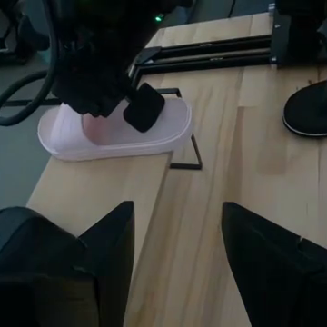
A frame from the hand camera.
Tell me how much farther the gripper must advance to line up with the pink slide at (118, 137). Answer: Roughly 281 millimetres
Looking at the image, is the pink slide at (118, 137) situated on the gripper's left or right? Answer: Left
